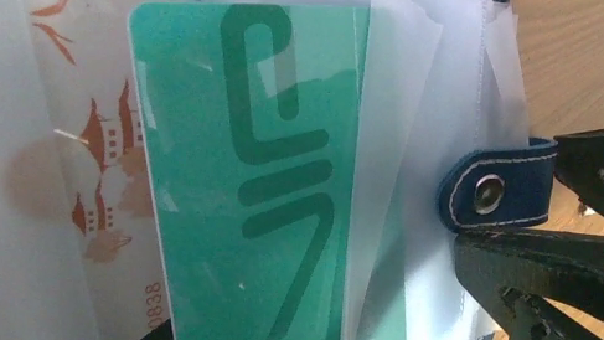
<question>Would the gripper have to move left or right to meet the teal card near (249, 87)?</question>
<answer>left</answer>
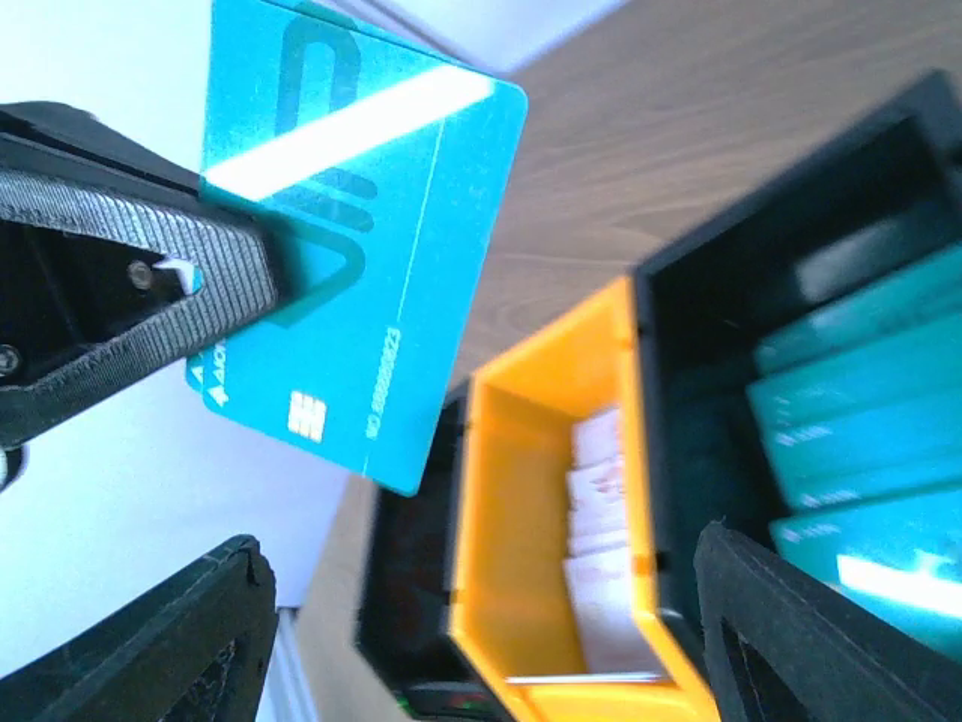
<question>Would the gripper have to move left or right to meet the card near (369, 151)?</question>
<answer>left</answer>
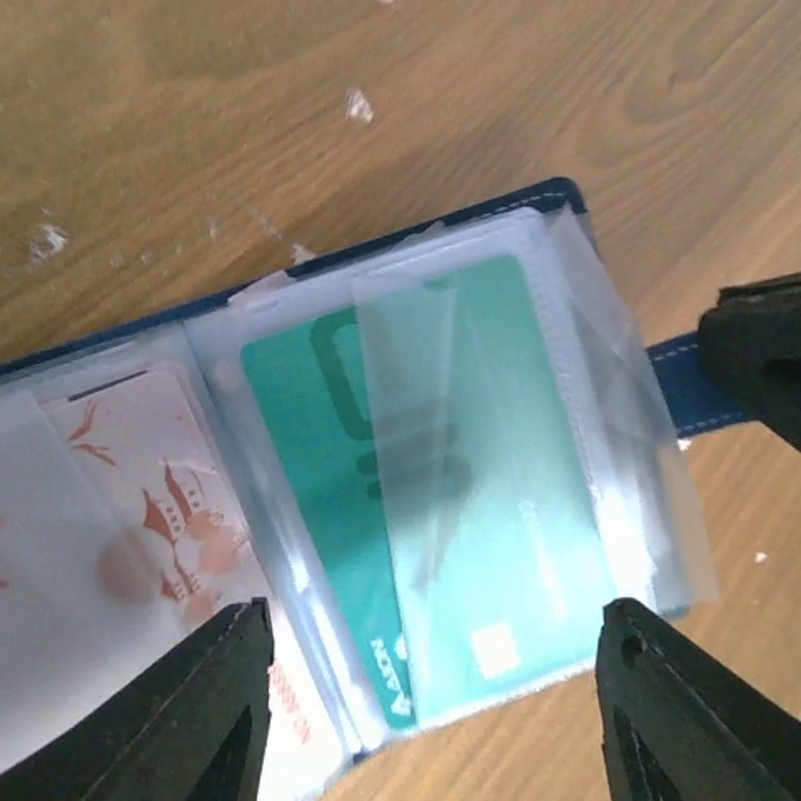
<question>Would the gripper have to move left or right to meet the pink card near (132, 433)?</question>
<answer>left</answer>
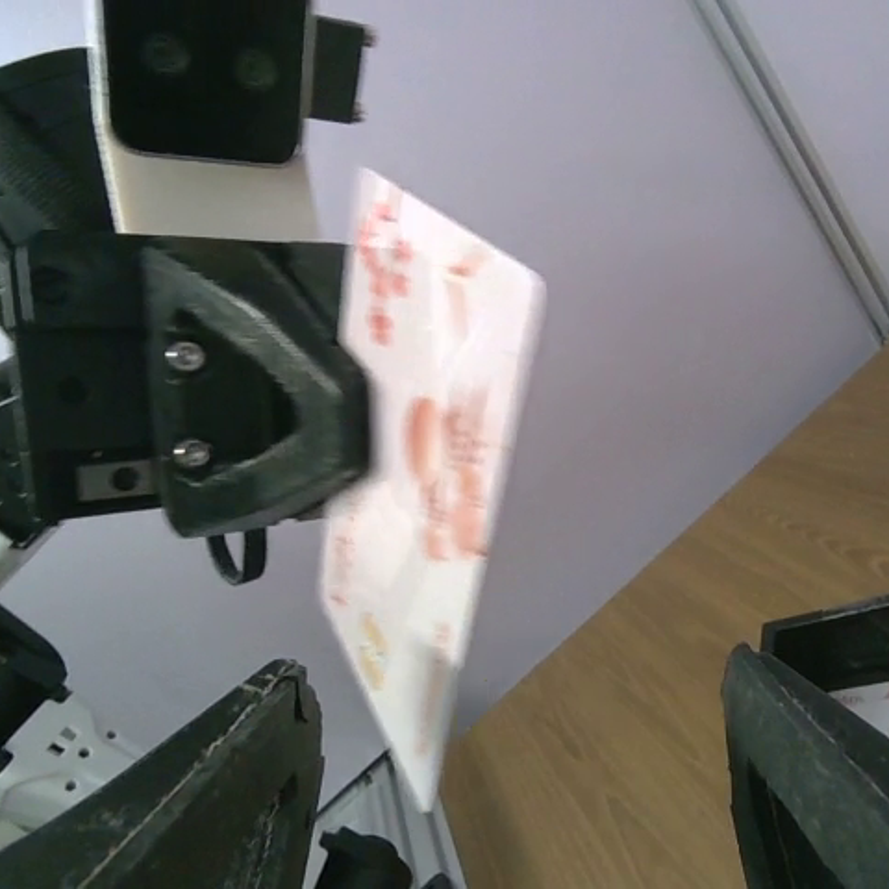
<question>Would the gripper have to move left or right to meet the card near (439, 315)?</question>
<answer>left</answer>
